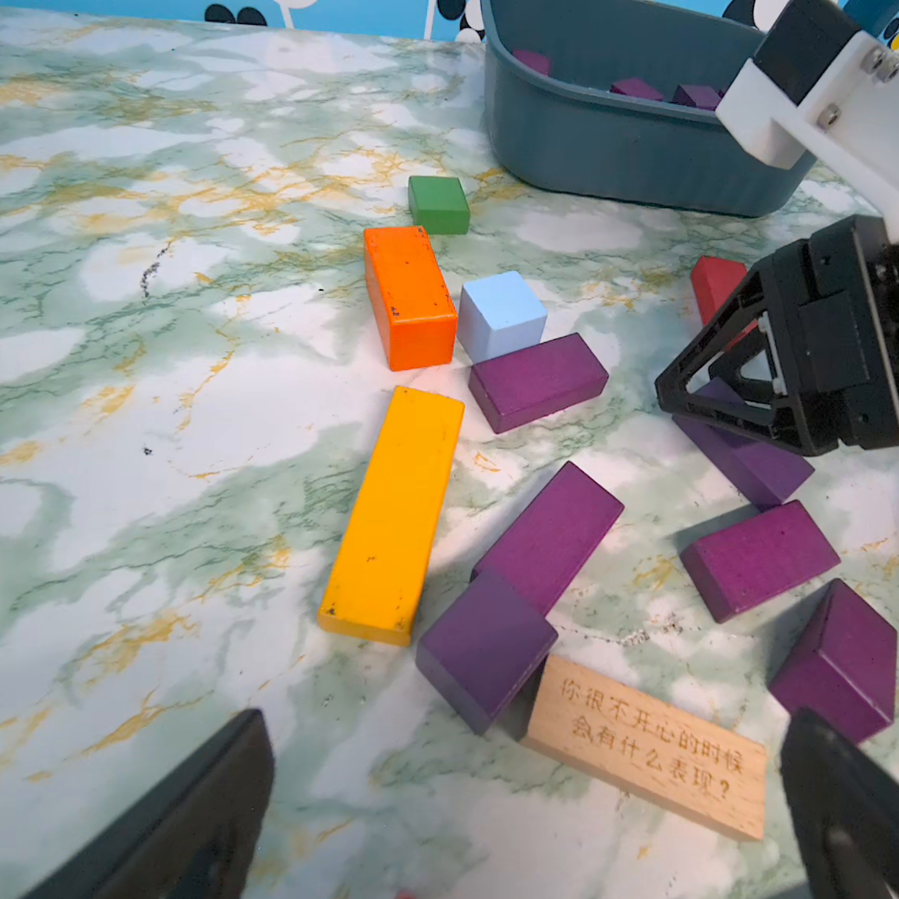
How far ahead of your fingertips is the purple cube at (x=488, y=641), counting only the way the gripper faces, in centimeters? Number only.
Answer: 5.2
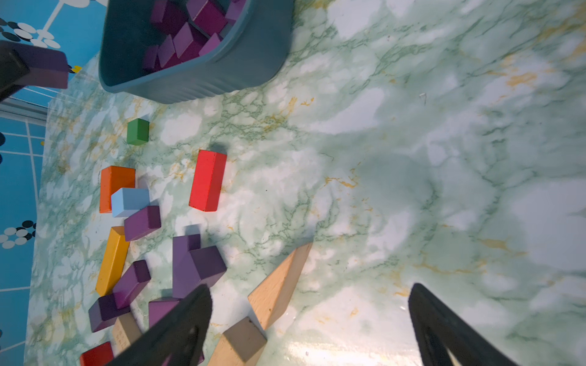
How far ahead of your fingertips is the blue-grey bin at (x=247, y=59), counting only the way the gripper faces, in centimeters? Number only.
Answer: 13.0
